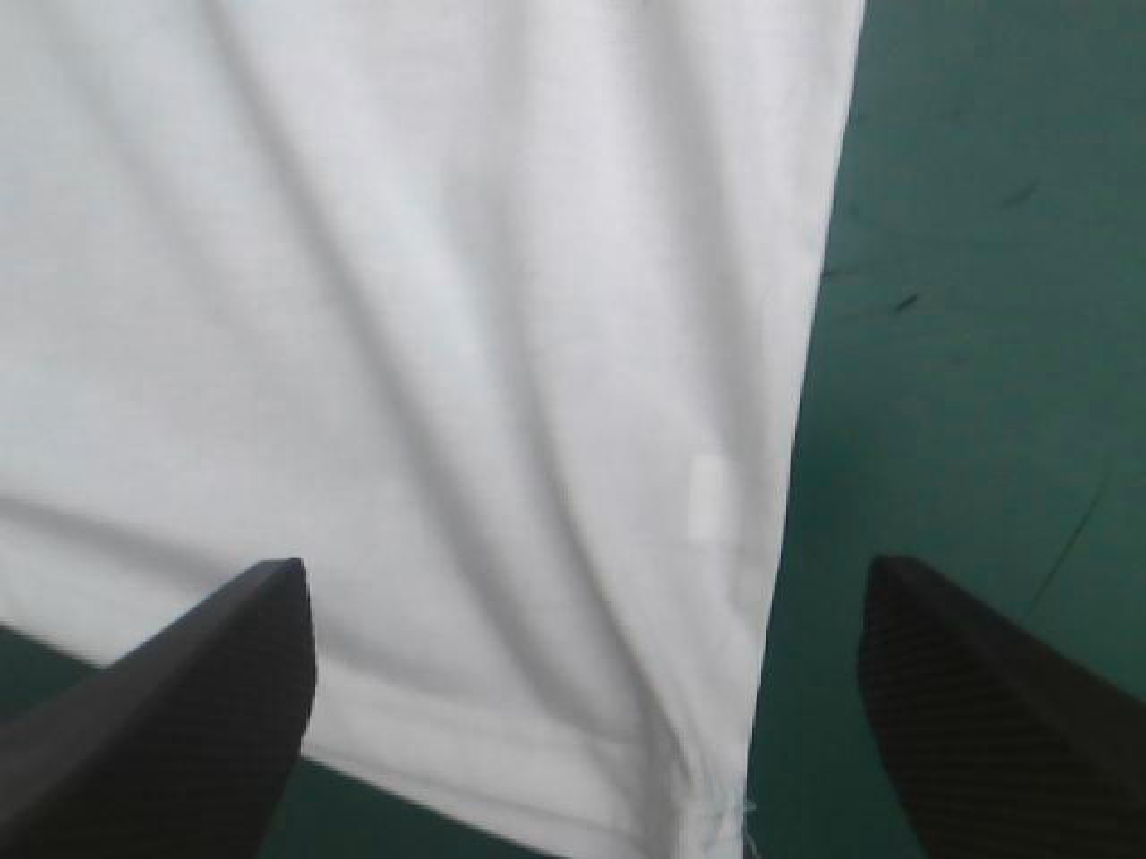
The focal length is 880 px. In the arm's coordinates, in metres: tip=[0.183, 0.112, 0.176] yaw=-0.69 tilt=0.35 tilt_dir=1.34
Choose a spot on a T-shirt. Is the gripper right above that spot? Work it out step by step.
T-shirt: pixel (419, 296)
Where the gripper would land: (638, 501)
Gap right in the picture ≈ -0.055 m
Gap up in the picture ≈ 0.049 m
Picture right, in the arm's axes = (cos(yaw), sin(yaw)) = (cos(-0.69), sin(-0.69)) = (0.771, -0.637)
Picture up, in the arm's axes = (-sin(yaw), cos(yaw)) = (0.637, 0.771)
Move = gap right * picture right + gap up * picture up = -0.055 * (0.771, -0.637) + 0.049 * (0.637, 0.771) = (-0.011, 0.073) m
New position = tip + move = (0.183, 0.112) + (-0.011, 0.073) = (0.172, 0.185) m
Distance to move = sqrt((-0.011)^2 + 0.073^2) = 0.074 m
Lined up (within 0.02 m)? 0.074 >= 0.02, so no
